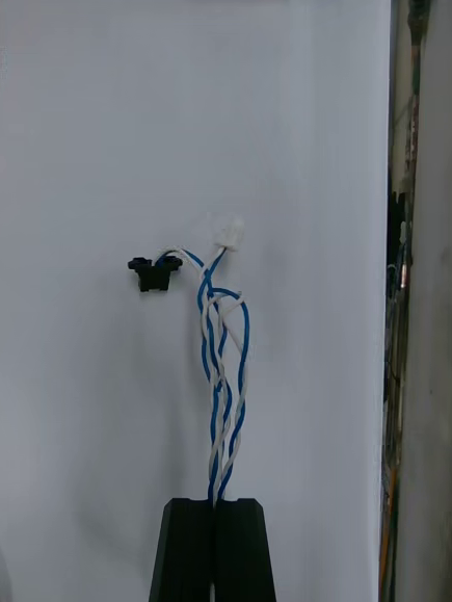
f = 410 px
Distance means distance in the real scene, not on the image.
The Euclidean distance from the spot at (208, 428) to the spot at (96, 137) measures 9.6 cm.
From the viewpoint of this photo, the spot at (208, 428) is 13.4 cm away.
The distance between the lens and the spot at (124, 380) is 13.0 cm.
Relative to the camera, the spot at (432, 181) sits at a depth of 11.6 cm.
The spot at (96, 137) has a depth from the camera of 11.8 cm.
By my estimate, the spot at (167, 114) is 11.8 cm from the camera.
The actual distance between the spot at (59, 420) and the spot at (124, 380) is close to 2.6 cm.
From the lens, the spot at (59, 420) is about 13.1 cm away.
